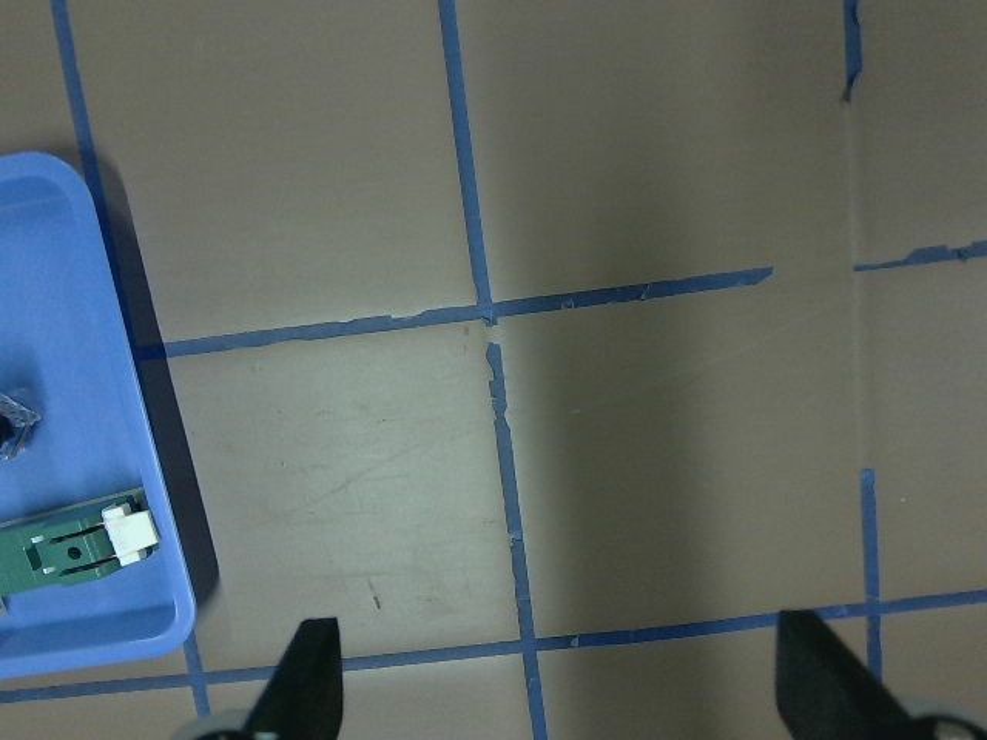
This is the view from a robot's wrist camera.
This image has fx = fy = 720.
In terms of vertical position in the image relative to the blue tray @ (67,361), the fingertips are further down.
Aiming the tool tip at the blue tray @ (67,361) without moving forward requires 30.4 cm left and 2.9 cm up.
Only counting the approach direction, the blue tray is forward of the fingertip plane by 32.1 cm.
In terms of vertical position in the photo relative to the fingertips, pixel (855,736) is further down.
